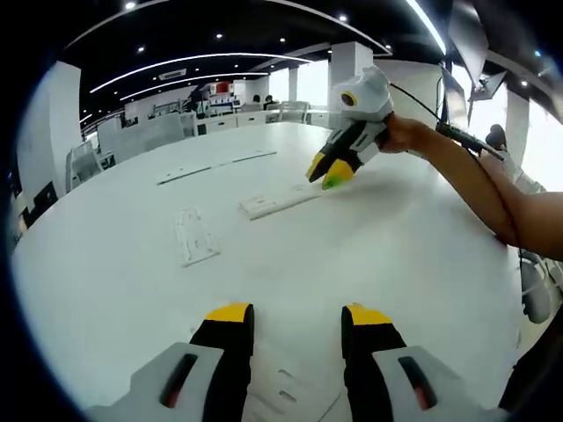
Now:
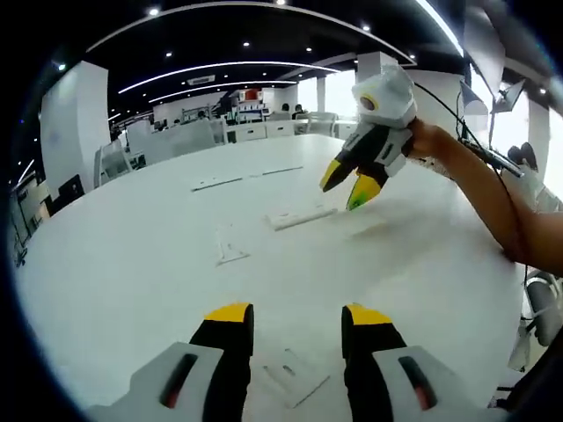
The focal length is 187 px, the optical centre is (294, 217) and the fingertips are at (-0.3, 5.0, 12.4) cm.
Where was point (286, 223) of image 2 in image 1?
[262, 211]
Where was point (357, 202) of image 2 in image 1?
[330, 183]
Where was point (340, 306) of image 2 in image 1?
[340, 306]
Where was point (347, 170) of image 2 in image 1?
[331, 160]
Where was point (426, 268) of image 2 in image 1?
[412, 253]
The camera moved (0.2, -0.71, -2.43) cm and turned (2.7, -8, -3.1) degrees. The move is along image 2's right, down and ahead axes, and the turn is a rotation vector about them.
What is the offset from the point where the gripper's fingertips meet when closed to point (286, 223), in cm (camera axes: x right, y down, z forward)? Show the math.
In image 1: (262, 211)
Lens distortion: small
Corrected for the turn = (262, 211) rotated by (-2.7, 8, 3.1) degrees = (289, 219)
Shift in y = 219 - 223 = -4 px, too small to triangulate
Estimated depth: about 26.1 cm
Right of the camera = (x - centre x) * depth / focal length = (286 - 294) * 26.1 / 187 = -1.1 cm
Down from the camera = (y - centre y) * depth / focal length = (223 - 217) * 26.1 / 187 = 0.8 cm
Offset = (right, down, depth) - fingertips = (-1.1, 0.8, 26.1) - (-0.3, 5.0, 12.4) = (-0.8, -4.2, 13.7) cm
If I closed now, would that point be between the fingertips? no
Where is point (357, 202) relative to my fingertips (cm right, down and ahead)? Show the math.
In image 1: (330, 183)
Lens distortion: too large to triangulate
Estimated depth: about 21.2 cm
Right of the camera: about 7.5 cm
Down from the camera: about -1.8 cm
Offset = (right, down, depth) - fingertips = (7.5, -1.8, 21.2) - (-0.3, 5.0, 12.4) = (7.8, -6.8, 8.8) cm
If I closed now, would that point be between the fingertips? no
